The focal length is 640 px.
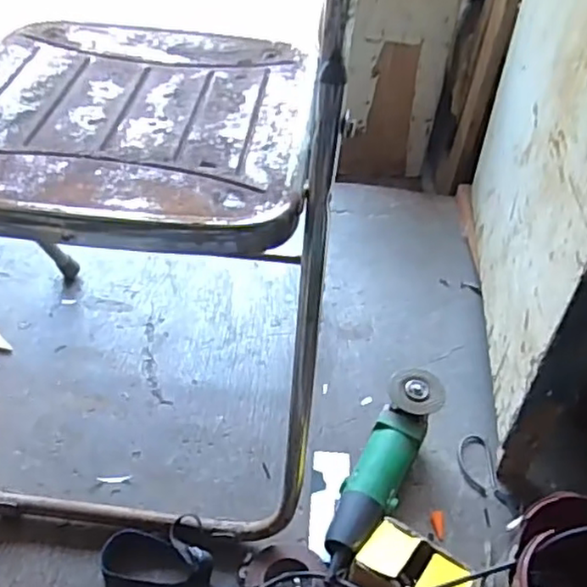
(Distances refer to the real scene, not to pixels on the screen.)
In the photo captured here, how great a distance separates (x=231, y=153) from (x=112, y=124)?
0.128 m

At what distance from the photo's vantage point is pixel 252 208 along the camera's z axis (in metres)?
0.537

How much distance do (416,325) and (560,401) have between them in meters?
0.311

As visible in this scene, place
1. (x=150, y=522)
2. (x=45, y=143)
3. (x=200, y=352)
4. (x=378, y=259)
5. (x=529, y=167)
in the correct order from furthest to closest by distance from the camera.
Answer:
1. (x=378, y=259)
2. (x=200, y=352)
3. (x=529, y=167)
4. (x=150, y=522)
5. (x=45, y=143)

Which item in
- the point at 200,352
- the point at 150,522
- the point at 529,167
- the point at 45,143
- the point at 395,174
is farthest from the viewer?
the point at 395,174

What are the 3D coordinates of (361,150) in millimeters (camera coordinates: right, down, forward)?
(154, -320, 1486)

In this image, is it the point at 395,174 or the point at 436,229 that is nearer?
the point at 436,229

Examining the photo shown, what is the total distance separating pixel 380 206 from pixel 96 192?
0.782m

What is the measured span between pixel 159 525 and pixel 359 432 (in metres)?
0.296

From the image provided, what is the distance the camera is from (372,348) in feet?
3.247

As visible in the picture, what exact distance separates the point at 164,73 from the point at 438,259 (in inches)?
24.03

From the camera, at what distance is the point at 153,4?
57.60 inches

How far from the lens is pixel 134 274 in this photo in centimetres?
107.8

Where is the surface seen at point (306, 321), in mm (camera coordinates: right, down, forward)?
(12, 26, 595)

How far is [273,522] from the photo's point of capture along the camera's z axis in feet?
2.400

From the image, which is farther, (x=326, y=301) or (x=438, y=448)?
(x=326, y=301)

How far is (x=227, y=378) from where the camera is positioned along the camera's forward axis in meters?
0.932

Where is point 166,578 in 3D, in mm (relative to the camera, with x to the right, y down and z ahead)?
(-145, 326, 702)

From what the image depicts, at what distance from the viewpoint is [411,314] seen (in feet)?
3.408

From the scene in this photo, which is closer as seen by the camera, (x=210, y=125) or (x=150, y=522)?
(x=210, y=125)

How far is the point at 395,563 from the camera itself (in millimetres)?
676

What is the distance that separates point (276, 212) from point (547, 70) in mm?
483

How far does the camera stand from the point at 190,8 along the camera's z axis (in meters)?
1.455
